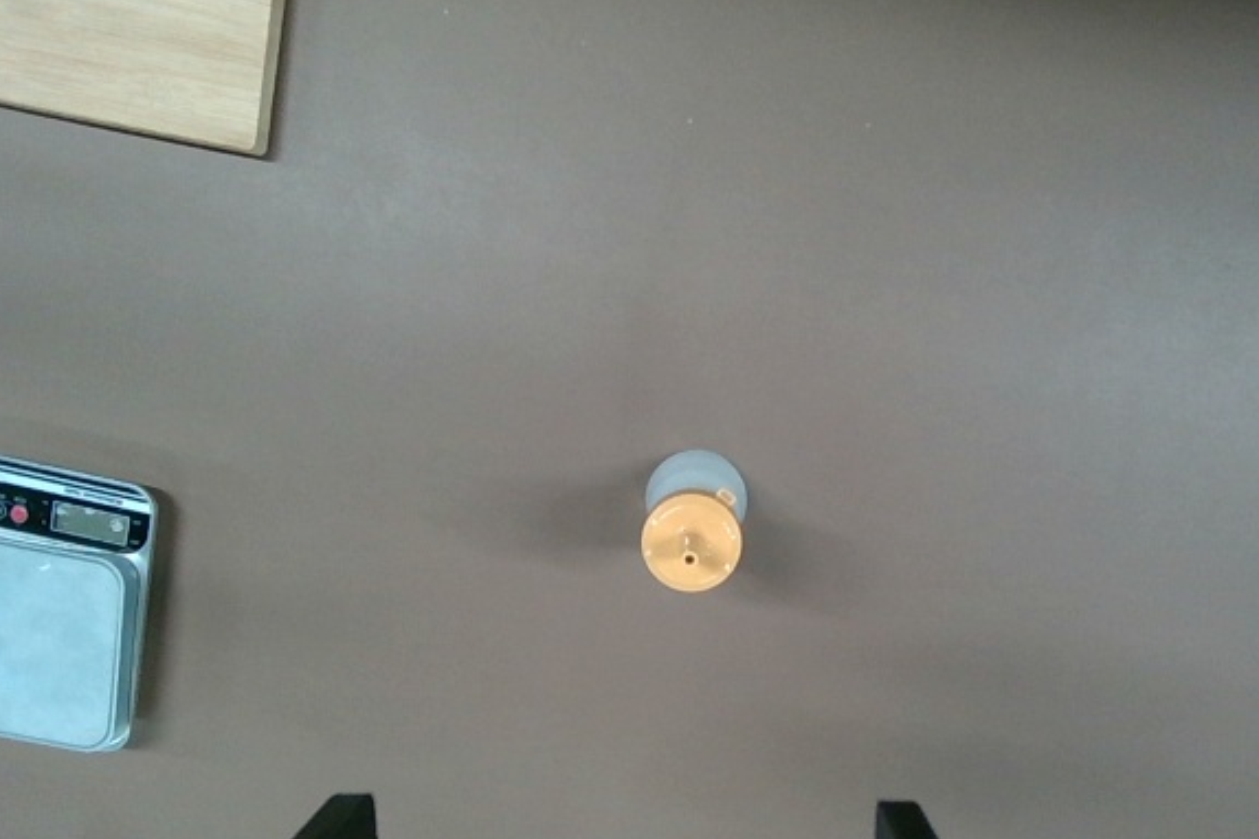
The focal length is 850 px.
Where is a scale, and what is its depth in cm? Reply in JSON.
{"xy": [64, 537], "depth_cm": 59.4}
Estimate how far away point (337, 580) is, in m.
0.619
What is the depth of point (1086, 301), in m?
0.576
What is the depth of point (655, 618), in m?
0.618
